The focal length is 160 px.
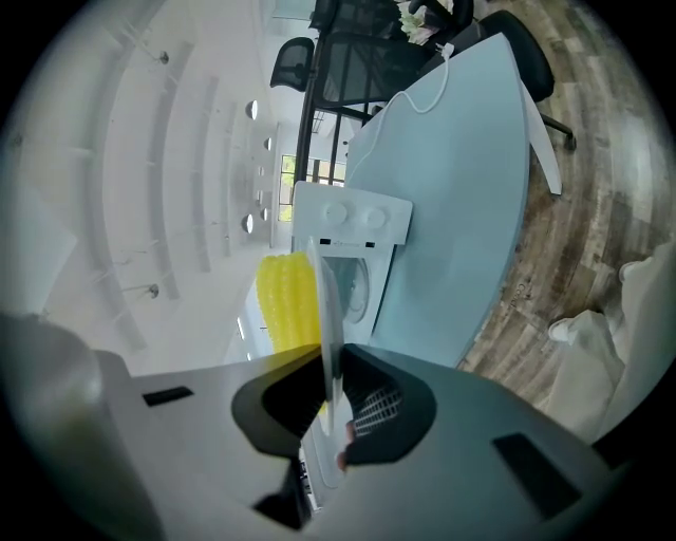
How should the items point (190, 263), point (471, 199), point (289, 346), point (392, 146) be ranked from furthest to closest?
point (190, 263) > point (392, 146) > point (471, 199) > point (289, 346)

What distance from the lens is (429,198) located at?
0.28 metres

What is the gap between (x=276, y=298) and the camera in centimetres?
10.2

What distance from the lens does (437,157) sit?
24.7 centimetres

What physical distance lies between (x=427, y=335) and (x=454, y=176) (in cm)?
29.9

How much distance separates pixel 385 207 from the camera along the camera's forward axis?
292mm

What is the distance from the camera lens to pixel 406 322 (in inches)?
13.49

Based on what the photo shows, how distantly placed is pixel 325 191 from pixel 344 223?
0.214 ft

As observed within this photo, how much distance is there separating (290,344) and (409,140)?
0.47 m

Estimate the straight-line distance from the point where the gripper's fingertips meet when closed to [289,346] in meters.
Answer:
0.03

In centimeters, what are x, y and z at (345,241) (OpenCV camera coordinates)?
(1.3, -5.1, 31.0)

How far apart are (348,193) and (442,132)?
0.765 ft

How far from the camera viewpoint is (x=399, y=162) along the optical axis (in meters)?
0.36

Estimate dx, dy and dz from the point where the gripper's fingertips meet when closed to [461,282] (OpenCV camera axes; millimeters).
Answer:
(203, -28, 114)

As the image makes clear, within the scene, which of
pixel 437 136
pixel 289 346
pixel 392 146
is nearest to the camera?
pixel 289 346

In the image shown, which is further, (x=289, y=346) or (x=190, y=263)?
(x=190, y=263)

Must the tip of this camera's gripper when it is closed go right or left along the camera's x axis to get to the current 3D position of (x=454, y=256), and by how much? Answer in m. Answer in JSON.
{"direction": "right", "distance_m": 0.199}

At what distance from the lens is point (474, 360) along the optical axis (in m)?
0.73

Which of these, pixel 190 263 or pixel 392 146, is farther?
pixel 190 263

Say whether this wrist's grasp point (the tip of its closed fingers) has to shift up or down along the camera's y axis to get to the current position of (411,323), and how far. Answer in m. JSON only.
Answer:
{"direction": "down", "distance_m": 0.072}

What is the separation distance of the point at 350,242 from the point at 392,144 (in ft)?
1.09

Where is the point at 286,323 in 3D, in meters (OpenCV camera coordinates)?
(-0.036, 0.038, 0.102)

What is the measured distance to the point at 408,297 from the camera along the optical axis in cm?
34.0

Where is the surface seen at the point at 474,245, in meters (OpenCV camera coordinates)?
(0.205, -0.033, 0.198)

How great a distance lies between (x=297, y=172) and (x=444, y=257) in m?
0.91

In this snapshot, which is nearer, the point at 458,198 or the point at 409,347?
the point at 458,198

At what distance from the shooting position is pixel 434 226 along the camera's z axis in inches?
10.75
